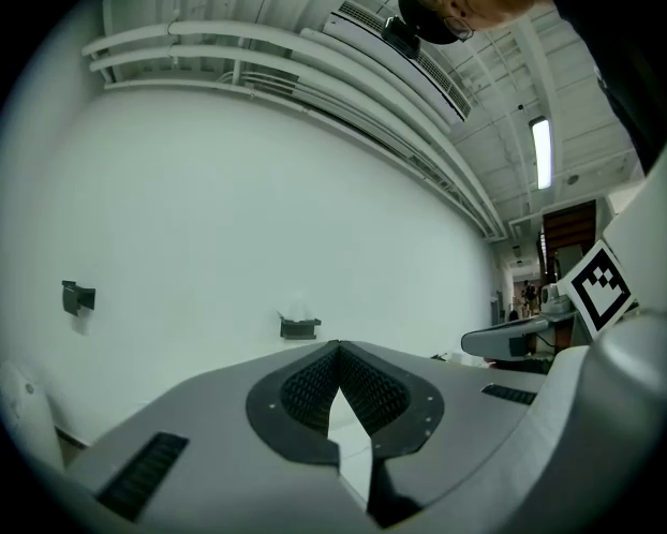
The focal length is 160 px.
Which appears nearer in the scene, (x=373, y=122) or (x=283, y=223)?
(x=283, y=223)

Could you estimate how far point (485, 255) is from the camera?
2.616m

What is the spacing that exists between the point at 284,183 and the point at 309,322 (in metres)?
0.779

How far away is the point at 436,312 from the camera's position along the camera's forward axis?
1.369 metres

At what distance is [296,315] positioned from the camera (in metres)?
0.780

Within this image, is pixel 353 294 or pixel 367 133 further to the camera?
pixel 367 133

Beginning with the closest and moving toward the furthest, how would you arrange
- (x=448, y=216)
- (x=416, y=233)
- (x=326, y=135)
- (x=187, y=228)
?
(x=187, y=228)
(x=326, y=135)
(x=416, y=233)
(x=448, y=216)

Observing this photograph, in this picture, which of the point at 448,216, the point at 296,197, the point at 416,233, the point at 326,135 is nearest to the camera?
the point at 296,197

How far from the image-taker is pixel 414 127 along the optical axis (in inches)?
43.01

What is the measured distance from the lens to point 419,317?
1228mm

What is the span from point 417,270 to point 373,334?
27.51 inches

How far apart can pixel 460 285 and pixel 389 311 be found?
138.9cm

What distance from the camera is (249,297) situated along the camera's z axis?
0.694 metres

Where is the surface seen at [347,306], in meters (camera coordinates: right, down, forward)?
(0.084, 0.230, 0.928)

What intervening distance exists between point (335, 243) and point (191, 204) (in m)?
0.801

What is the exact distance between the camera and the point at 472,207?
78.23 inches

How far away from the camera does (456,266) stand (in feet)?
5.696

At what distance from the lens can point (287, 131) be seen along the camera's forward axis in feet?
3.079

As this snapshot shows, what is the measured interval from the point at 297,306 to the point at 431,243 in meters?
1.450

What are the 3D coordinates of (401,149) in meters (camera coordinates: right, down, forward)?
(0.691, -1.204, 1.365)

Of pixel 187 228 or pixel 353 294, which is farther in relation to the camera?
pixel 353 294

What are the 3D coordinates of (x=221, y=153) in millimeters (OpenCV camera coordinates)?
(-645, -649, 710)

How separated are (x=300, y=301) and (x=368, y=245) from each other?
0.589 meters
